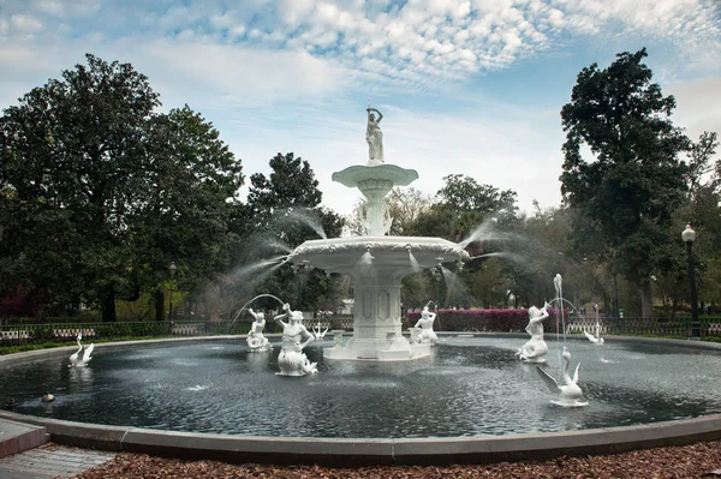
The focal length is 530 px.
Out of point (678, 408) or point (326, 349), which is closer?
point (678, 408)

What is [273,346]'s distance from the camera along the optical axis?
66.1 feet

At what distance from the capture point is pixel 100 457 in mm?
5969

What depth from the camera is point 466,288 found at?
145 ft

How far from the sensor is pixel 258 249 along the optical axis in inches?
1452

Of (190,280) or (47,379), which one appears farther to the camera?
(190,280)

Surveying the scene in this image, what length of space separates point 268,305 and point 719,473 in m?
35.0

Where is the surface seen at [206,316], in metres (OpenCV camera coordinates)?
(-13.69, 6.82, 47.34)

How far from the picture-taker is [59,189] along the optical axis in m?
26.3

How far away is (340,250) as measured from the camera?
44.6 feet

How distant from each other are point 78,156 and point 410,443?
2626 centimetres

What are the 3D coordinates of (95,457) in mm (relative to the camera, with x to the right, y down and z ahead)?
(-2966, 2448, 5977)

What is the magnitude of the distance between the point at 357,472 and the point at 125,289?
25.3 meters

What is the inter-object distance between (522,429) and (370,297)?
29.6ft

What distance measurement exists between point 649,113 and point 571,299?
1203 inches

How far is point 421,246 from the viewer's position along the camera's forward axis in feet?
44.4

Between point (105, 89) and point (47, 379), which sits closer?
point (47, 379)

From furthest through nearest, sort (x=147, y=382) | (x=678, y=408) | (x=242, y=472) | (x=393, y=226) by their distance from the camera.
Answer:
(x=393, y=226)
(x=147, y=382)
(x=678, y=408)
(x=242, y=472)

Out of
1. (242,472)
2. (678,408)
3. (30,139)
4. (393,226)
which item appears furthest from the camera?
(393,226)

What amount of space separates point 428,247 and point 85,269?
19.1 meters

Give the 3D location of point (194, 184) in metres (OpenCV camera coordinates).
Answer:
(-9.59, -3.18, 30.75)

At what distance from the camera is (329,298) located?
4316 cm

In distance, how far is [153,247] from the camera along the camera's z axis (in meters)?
28.7
